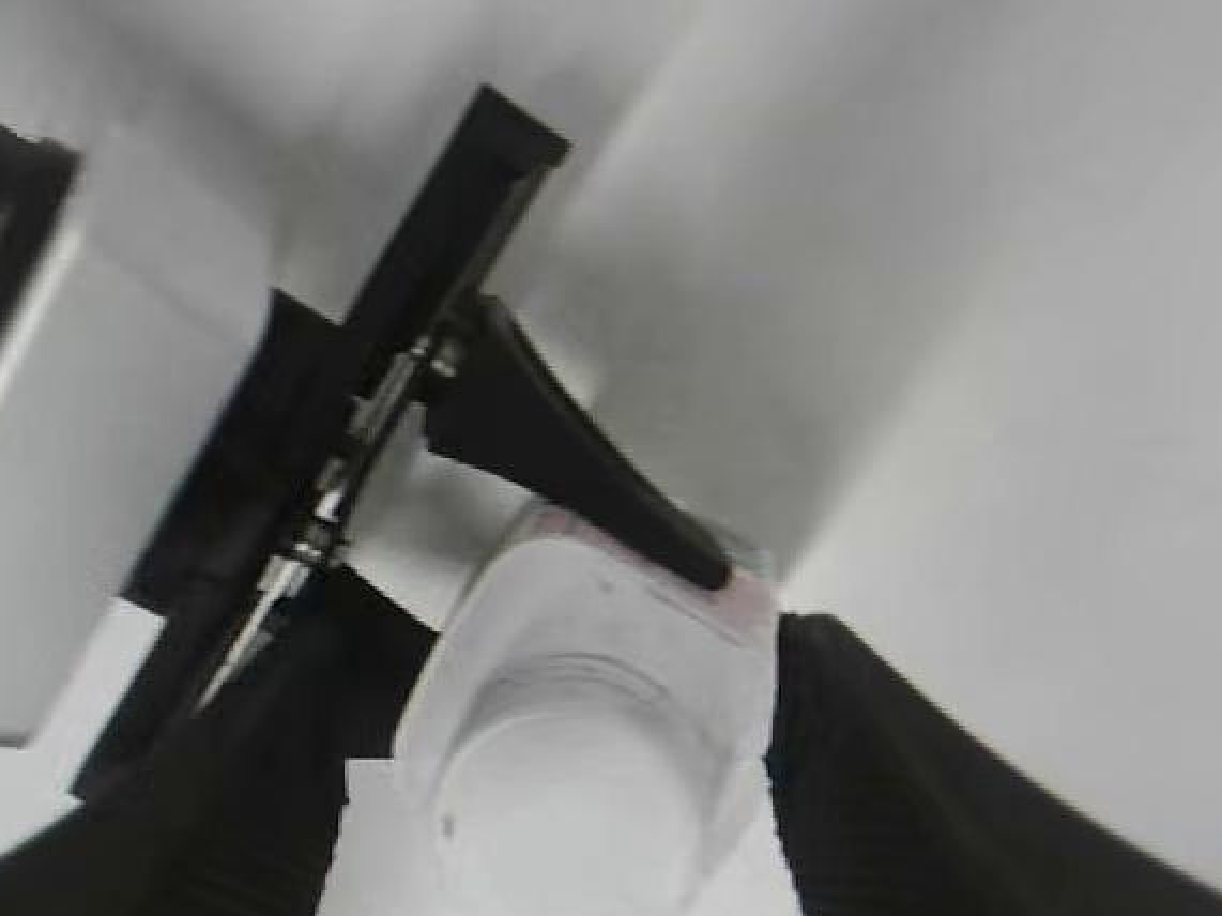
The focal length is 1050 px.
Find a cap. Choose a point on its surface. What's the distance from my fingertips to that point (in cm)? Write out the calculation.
Where the fingertips would meet: at (560, 694), depth ≈ 12.1 cm
Cap: at (578, 822), depth ≈ 14.3 cm
Forward = object depth - fingertip depth = 14.3 - 12.1 = 2.2 cm
Right of the fingertips ≈ 0.2 cm
Down from the fingertips ≈ 2.2 cm
Total distance = √(forward² + right² + down²) = √(2.2² + 0.2² + 2.2²) = 3.1 cm
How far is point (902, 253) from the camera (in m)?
0.241
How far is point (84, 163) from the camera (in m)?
0.109
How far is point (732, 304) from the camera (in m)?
0.251
